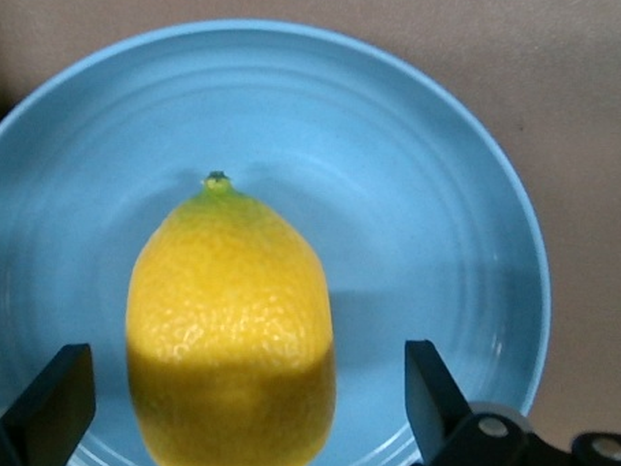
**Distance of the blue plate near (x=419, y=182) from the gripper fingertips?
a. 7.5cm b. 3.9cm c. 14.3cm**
a. 7.5cm

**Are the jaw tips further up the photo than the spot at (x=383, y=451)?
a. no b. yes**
b. yes

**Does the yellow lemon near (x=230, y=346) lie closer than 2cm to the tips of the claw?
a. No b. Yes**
a. No

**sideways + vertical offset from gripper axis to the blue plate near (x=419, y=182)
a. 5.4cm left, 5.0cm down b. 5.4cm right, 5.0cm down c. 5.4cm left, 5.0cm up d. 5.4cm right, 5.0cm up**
d. 5.4cm right, 5.0cm up

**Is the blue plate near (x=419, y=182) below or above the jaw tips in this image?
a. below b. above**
b. above

